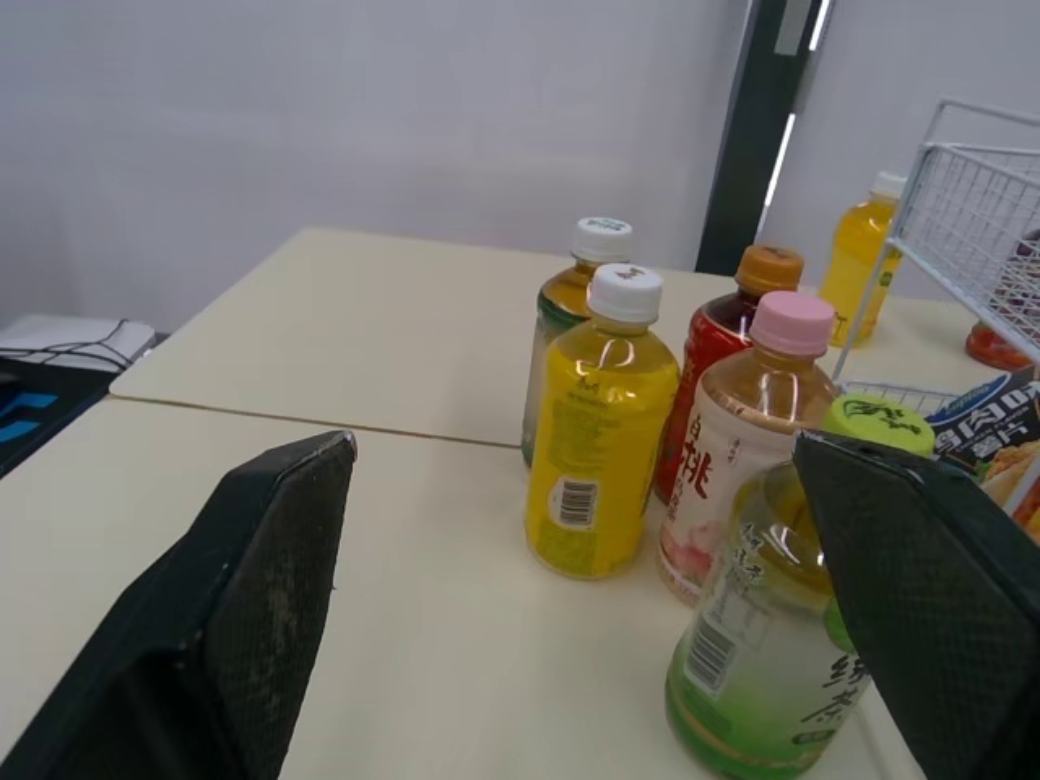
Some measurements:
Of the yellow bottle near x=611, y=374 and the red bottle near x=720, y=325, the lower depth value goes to the yellow bottle.
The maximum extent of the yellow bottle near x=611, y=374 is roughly 15 cm.
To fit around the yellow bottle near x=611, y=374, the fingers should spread 5 cm.
